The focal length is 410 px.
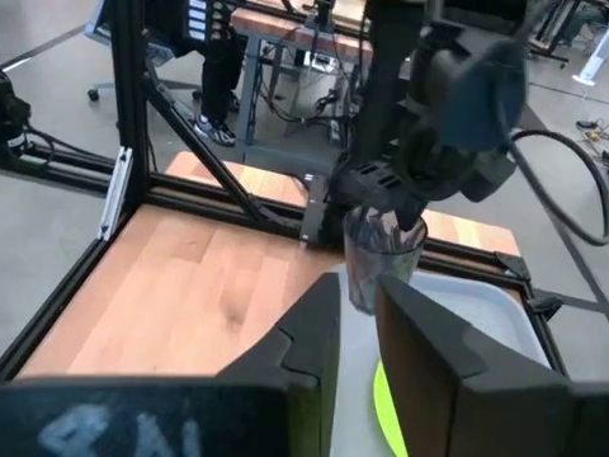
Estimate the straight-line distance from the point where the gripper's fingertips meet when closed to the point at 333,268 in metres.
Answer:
0.61

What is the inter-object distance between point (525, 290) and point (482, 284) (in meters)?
0.09

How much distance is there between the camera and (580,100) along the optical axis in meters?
4.84

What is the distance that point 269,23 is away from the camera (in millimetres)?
1766

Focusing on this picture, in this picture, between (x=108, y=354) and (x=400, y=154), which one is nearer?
(x=400, y=154)

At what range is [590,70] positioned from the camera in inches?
206.42

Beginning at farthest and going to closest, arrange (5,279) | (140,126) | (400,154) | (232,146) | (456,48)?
(232,146) > (5,279) > (140,126) > (400,154) > (456,48)

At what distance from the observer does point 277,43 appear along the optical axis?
1791mm

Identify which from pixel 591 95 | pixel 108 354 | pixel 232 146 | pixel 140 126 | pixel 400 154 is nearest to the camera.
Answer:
pixel 400 154

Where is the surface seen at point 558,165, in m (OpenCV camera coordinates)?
(2.250, -0.555, 3.512)

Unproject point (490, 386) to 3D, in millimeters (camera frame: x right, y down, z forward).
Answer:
(26, 22, 55)

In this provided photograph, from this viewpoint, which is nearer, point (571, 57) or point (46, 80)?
point (46, 80)

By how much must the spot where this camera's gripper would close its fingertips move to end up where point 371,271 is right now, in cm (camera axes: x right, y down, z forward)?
(6.3, 3.1, 36.5)

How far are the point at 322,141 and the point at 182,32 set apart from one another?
1.10 m

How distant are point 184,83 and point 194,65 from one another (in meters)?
0.41

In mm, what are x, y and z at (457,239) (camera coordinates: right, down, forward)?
(321, 23, 846)

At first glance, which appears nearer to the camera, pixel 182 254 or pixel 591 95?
pixel 182 254

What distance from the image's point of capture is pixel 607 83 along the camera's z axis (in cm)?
527.0

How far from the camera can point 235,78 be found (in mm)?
2276

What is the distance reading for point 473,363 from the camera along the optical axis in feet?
0.20

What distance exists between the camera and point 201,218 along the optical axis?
2.468ft

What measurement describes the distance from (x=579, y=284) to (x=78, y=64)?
12.224 feet

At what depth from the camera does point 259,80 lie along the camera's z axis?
2.10 metres

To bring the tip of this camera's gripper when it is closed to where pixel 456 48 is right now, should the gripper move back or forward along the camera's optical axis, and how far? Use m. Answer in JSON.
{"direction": "forward", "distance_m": 0.202}

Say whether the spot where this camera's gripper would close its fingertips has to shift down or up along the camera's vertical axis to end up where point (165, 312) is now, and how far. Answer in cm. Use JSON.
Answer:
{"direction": "down", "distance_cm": 10.2}

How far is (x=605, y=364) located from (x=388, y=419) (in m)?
1.95

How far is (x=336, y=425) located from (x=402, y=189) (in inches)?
12.34
